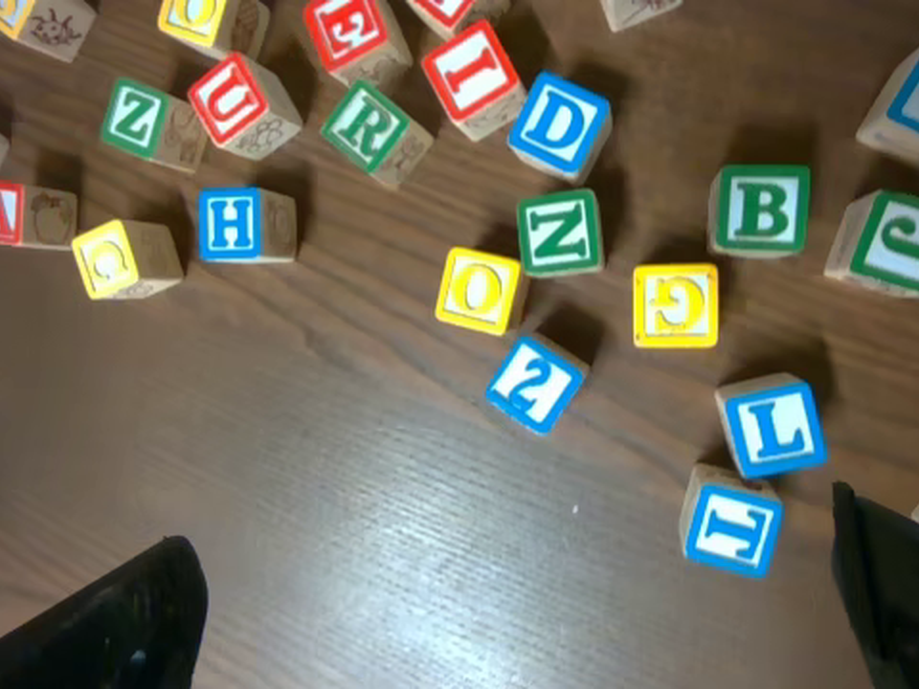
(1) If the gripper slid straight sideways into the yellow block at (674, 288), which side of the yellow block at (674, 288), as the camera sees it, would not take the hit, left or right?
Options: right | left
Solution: right
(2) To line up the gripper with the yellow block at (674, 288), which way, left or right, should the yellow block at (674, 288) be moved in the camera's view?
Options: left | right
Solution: left
